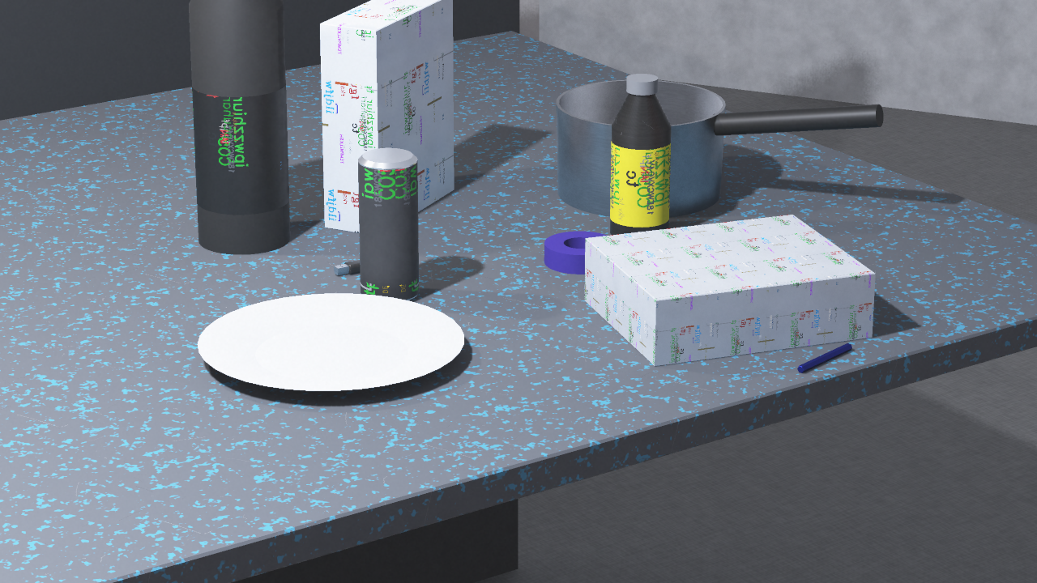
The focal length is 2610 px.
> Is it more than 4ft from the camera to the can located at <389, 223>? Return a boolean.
True
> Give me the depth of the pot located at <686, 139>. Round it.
About 8ft.
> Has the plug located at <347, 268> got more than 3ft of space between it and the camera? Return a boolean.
True
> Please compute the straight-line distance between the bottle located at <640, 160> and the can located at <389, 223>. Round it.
About 1ft.
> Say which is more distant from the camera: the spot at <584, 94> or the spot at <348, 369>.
The spot at <584, 94>.
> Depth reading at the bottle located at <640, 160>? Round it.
About 8ft.
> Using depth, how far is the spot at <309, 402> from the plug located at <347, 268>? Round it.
About 1ft.
